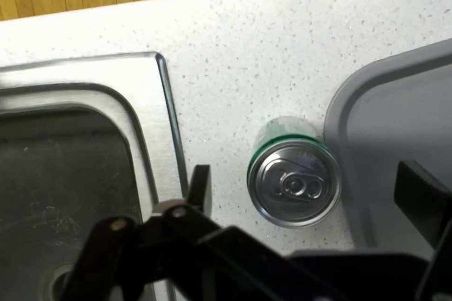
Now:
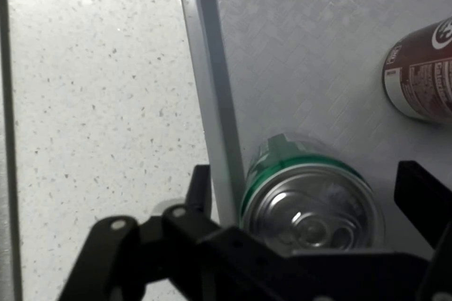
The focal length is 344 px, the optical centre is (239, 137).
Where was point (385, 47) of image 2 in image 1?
out of view
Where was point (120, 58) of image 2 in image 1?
hidden
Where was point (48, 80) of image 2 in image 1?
[220, 207]
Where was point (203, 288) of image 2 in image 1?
on the gripper
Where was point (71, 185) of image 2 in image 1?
hidden
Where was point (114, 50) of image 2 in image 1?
hidden
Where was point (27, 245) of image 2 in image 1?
out of view
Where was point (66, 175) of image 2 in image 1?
hidden
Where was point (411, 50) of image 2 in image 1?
out of view
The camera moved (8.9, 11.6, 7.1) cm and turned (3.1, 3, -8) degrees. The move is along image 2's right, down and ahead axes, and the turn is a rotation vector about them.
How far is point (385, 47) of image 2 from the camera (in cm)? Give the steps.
In image 1: out of view, so can't triangulate
Estimated depth ≈ 22.2 cm
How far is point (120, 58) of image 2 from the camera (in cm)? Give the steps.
In image 1: hidden, so can't triangulate
Estimated depth ≈ 23.4 cm
